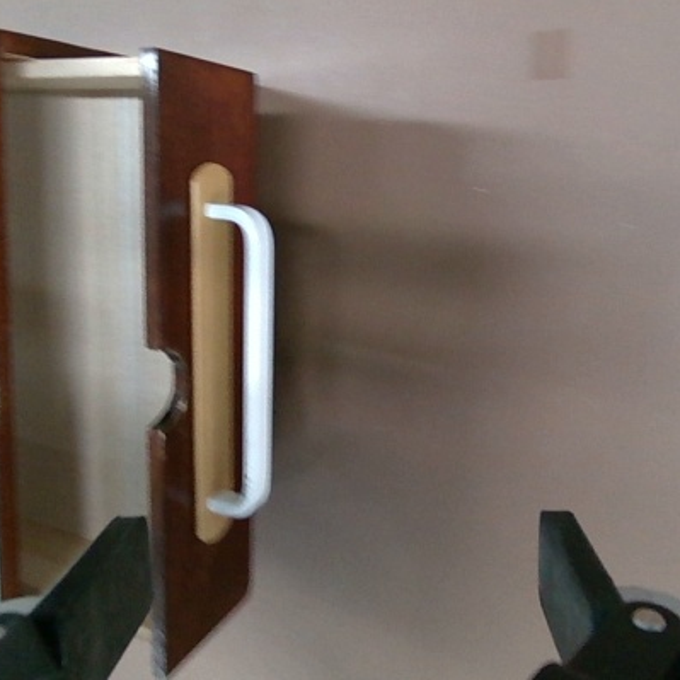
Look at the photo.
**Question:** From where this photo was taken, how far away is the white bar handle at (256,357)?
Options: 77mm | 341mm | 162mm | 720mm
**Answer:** 341mm

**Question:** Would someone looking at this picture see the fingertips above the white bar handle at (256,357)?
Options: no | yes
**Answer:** no

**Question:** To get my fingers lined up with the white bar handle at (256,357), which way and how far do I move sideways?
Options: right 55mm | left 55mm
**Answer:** left 55mm

